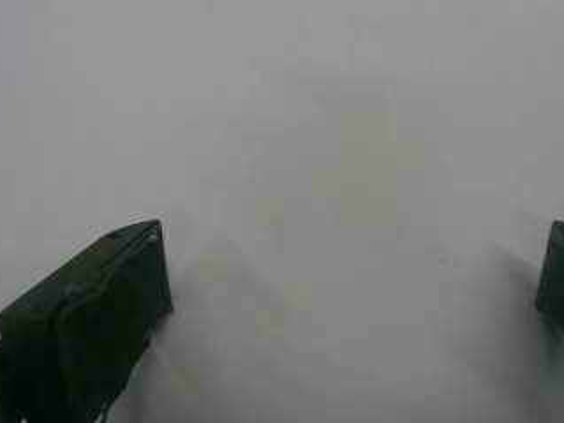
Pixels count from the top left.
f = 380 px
How far is pixel [180, 349] from where the picture was taken?
Around 102 millimeters.

Distance from pixel [191, 385] to pixel [490, 298]?
Around 83 millimeters.

Depth of pixel [191, 385] from the viewer?
Around 99 millimeters.

how far away is pixel [420, 138] from the camera in this shot
Around 123 millimeters.

I'm checking: pixel [512, 295] further than 50 millimeters from the camera?
Yes.

Pixel [490, 298] is how far from the camera?
Around 101 millimeters.

Pixel [212, 32] vs pixel [392, 289], which is nearer the lens?
Pixel [392, 289].

